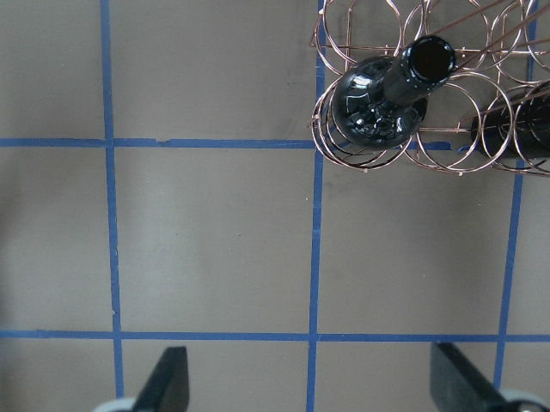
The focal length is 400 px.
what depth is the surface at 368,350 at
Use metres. 0.50 m.
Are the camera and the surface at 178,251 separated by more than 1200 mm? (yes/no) No.
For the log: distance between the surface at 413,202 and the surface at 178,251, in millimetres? 288 mm.
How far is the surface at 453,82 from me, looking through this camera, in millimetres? 452 mm.
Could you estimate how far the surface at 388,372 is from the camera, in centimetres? 50 cm.
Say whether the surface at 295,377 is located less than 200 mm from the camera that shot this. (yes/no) No.
